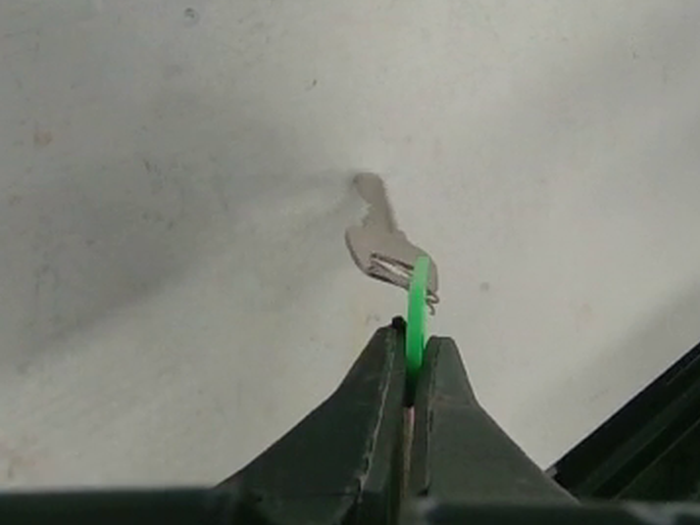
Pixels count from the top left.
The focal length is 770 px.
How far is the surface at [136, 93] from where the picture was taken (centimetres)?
18.5
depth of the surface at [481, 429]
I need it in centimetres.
9.4
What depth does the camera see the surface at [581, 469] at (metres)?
0.316
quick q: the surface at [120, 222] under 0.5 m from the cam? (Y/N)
Y
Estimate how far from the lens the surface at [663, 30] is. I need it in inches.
10.8
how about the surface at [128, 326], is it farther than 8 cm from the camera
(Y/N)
Y
